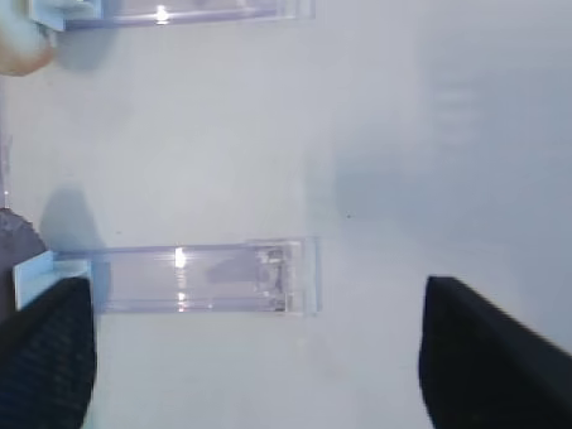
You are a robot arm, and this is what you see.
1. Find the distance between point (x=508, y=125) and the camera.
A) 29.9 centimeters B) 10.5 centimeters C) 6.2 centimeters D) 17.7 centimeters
A) 29.9 centimeters
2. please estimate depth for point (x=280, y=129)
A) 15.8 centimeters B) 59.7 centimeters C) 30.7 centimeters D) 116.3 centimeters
C) 30.7 centimeters
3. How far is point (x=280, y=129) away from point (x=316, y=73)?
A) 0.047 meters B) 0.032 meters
B) 0.032 meters
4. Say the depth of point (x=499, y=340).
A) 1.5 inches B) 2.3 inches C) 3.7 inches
C) 3.7 inches
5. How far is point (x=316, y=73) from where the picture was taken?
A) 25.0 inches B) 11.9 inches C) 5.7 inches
B) 11.9 inches
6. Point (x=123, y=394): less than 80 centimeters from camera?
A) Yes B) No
A) Yes
